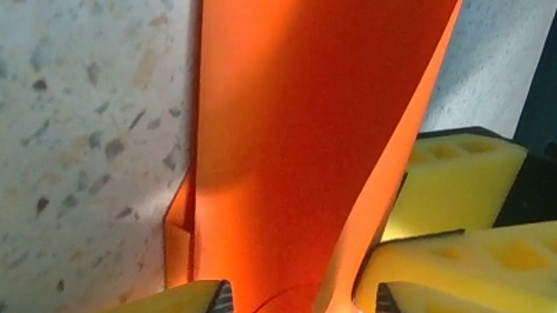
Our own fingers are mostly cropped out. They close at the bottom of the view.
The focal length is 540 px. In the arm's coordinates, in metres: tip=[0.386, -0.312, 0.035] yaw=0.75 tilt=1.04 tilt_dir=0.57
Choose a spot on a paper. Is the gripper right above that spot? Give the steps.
Paper: at (324, 54)
Spot straight below the gripper: (217, 260)
Offset right in the image ≈ 0.032 m
Offset up in the image ≈ 0.030 m
Image right, in the arm's axes = (cos(yaw), sin(yaw)) = (cos(0.75), sin(0.75)) = (0.732, 0.682)
Image up, in the arm's axes = (-sin(yaw), cos(yaw)) = (-0.682, 0.732)
Move = offset right · image right + offset up · image up = 0.032 · (0.732, 0.682) + 0.030 · (-0.682, 0.732) = (0.003, 0.044) m
Target = tip + move = (0.386, -0.312) + (0.003, 0.044) = (0.389, -0.268) m
Distance to move = √(0.003² + 0.044²) = 0.044 m
Lined up (within 0.02 m)? 0.044 ≥ 0.02, so no
